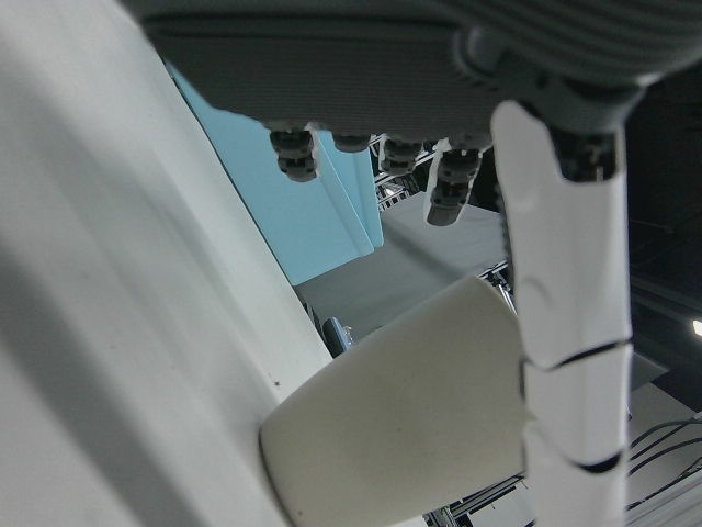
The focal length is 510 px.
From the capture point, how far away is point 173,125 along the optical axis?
0.378 m

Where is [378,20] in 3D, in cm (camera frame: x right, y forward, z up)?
(0.4, 7.6, 3.6)

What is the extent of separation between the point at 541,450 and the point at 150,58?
1.459ft

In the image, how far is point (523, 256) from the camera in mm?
86

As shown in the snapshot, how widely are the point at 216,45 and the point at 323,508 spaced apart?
0.155 m

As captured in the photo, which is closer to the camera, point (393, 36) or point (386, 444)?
point (393, 36)

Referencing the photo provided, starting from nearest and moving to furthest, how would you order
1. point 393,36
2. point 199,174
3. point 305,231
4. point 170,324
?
point 393,36 → point 170,324 → point 199,174 → point 305,231

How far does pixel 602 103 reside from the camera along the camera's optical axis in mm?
70

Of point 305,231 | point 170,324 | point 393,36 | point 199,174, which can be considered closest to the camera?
point 393,36

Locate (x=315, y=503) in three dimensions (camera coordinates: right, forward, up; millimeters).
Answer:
(-13, 178, -85)

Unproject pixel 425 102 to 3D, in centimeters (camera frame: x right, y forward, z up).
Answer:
(1.3, 8.8, 2.8)

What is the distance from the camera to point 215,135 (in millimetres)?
526

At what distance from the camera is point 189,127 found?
44.5 centimetres

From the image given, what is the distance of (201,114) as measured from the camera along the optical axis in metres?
0.520

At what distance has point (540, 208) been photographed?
80 mm

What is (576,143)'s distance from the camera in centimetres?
7.3

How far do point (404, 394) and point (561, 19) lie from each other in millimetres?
137

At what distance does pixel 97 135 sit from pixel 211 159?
0.279 meters

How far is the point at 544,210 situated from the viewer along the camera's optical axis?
79 millimetres

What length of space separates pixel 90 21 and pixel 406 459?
0.946 feet

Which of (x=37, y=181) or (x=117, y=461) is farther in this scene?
(x=37, y=181)

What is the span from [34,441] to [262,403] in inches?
5.73

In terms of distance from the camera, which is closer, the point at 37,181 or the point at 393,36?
the point at 393,36
